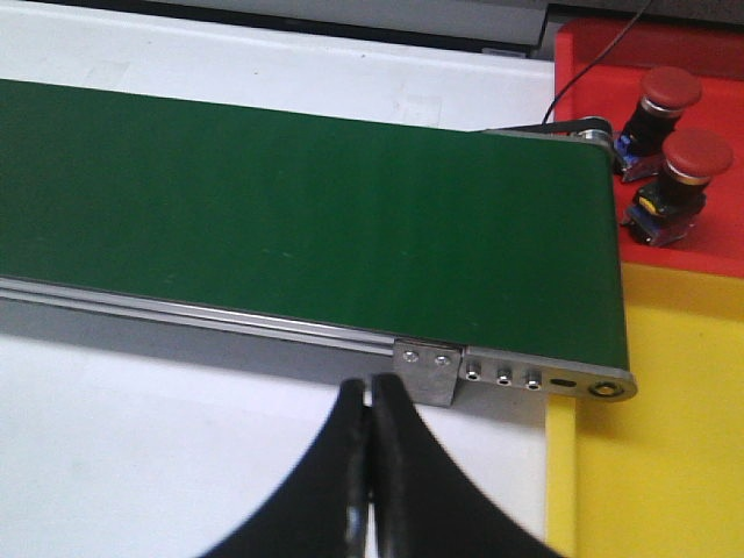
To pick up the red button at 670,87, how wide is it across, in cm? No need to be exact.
4 centimeters.
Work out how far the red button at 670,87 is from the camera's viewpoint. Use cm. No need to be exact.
37 centimeters.
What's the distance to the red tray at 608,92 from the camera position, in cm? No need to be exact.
49 centimeters.
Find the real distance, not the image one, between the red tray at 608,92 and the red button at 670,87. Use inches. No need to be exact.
5 inches.
